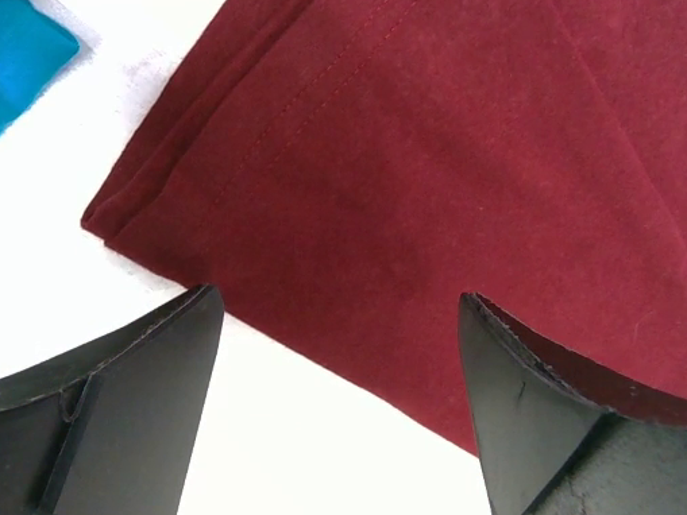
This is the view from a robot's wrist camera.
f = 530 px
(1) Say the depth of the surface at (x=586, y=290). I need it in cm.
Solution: around 20.3 cm
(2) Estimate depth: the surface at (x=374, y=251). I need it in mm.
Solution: around 170 mm
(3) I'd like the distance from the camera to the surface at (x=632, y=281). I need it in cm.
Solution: around 20.7 cm
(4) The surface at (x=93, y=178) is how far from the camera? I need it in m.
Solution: around 0.140 m
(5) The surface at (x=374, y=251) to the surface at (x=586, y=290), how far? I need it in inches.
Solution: around 3.6 in
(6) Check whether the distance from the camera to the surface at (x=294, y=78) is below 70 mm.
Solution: no
